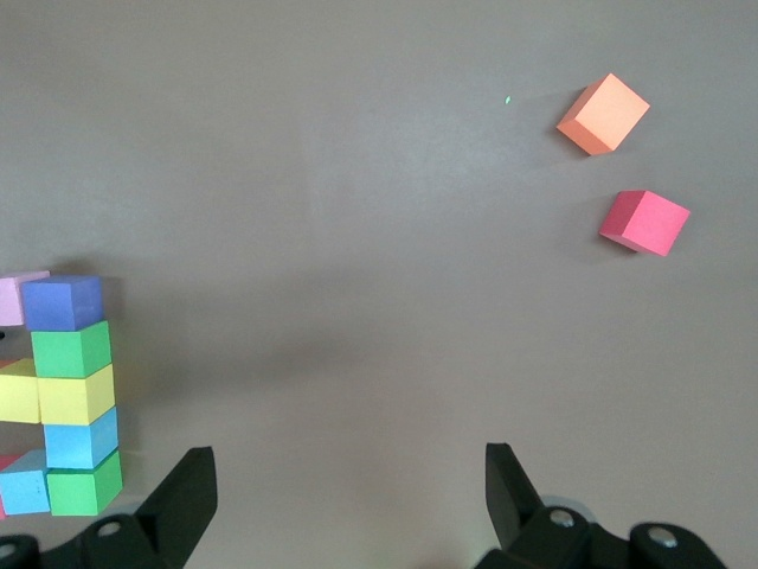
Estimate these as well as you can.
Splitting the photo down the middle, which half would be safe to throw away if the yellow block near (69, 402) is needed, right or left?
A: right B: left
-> A
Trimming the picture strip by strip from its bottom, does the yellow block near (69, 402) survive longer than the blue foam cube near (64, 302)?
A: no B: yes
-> A
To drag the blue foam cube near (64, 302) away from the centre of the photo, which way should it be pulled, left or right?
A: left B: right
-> A
